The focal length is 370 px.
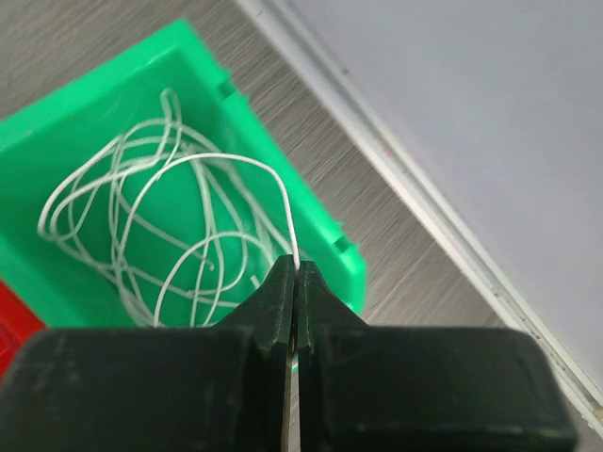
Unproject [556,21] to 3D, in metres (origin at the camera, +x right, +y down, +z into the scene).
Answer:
(0.113, -0.091, 0.162)

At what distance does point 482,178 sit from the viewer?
0.274 metres

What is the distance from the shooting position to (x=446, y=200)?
325 mm

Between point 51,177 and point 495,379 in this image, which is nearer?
point 495,379

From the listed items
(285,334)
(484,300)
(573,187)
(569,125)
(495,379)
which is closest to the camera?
(495,379)

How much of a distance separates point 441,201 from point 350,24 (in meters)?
0.163

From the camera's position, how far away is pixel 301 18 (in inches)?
11.43

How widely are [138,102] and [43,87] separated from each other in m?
0.084

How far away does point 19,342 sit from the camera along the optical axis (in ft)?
0.459

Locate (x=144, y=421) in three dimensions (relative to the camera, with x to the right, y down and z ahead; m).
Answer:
(-0.013, 0.016, 0.029)

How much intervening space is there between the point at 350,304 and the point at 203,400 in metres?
0.185

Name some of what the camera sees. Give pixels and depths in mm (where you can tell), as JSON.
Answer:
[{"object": "green bin", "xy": [317, 226], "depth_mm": 175}, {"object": "thin white cable", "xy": [170, 219]}]

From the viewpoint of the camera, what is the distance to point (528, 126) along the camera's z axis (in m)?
0.212

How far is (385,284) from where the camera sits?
271 mm

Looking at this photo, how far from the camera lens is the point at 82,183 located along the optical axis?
20.2 cm

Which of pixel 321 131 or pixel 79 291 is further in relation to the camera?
pixel 321 131

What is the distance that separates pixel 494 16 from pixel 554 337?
0.947ft

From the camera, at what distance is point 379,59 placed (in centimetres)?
26.2
